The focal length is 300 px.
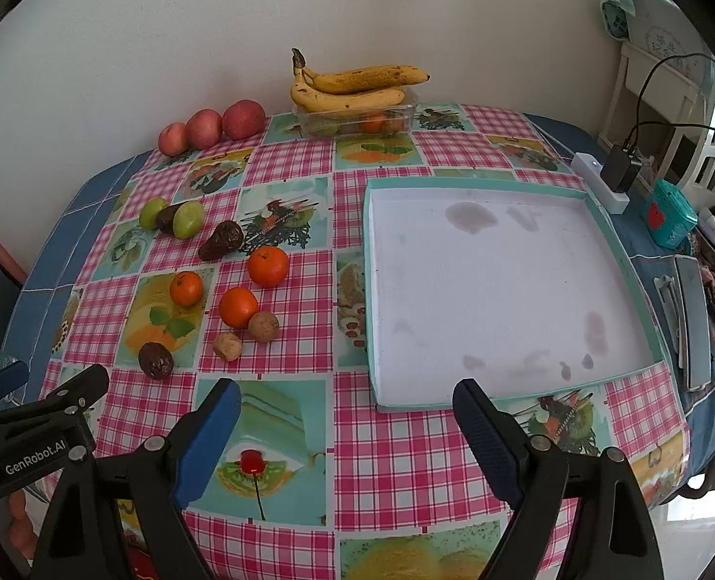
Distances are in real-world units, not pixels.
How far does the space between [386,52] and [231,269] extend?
467 mm

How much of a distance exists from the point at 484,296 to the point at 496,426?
193 millimetres

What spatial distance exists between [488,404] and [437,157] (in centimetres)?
35.8

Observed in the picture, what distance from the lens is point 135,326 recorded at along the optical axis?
26.1 cm

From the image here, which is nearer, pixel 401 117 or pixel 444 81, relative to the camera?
pixel 401 117

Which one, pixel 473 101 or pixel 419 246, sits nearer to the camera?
pixel 419 246

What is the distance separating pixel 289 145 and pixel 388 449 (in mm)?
432

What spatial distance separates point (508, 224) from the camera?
0.298 metres

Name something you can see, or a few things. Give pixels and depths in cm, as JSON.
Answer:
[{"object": "empty tray", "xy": [491, 298], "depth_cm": 25.0}, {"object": "oranges", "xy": [237, 306], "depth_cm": 23.4}, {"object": "counter", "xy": [394, 458], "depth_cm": 18.7}]

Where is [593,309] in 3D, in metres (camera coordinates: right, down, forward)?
(0.242, 0.017, 0.233)

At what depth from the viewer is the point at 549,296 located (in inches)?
9.70

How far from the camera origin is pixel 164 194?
0.384m

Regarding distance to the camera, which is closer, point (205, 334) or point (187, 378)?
point (187, 378)

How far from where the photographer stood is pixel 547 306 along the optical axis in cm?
24.1

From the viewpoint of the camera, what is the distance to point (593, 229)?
0.283 metres

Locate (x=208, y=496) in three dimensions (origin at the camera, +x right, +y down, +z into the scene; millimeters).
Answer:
(-114, 159, 167)

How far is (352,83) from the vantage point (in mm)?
377

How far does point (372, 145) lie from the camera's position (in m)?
0.394
